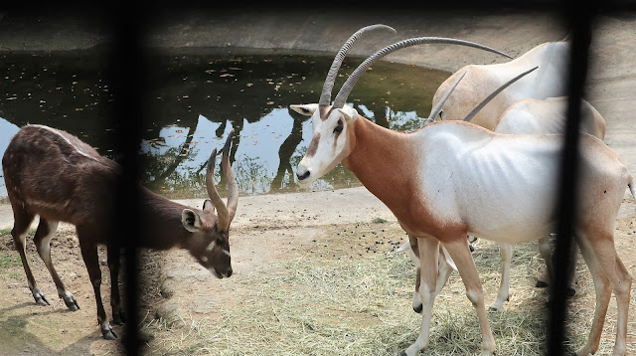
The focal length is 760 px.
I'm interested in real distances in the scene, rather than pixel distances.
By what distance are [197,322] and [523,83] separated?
3.84m

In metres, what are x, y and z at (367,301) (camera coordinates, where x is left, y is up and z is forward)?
(-0.39, -0.97, 5.98)

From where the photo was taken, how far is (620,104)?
1102 cm

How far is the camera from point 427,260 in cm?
509

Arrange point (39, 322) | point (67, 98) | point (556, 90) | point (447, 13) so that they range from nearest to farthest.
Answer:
point (39, 322), point (556, 90), point (67, 98), point (447, 13)

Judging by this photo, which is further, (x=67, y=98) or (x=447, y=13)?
(x=447, y=13)

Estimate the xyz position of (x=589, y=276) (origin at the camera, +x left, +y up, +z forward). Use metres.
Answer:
(-2.24, -0.82, 6.27)

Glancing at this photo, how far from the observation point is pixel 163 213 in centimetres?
578

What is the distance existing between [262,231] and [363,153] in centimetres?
312

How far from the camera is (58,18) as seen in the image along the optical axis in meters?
19.0

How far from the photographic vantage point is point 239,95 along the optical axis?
557 inches

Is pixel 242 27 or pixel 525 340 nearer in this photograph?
pixel 525 340

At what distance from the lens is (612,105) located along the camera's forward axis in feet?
36.1

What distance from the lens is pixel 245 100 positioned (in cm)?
1384

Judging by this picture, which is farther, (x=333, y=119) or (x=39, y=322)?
(x=39, y=322)

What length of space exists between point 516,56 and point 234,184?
9.84 meters

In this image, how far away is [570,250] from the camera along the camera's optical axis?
5898mm

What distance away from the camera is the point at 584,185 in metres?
4.53

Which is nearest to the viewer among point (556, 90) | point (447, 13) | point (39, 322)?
point (39, 322)

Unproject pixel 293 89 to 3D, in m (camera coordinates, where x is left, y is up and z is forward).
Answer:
(0.46, 1.69, 14.45)

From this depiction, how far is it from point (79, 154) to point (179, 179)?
4.63 meters

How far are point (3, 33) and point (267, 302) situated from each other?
1522 cm

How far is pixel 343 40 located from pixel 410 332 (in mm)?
12354
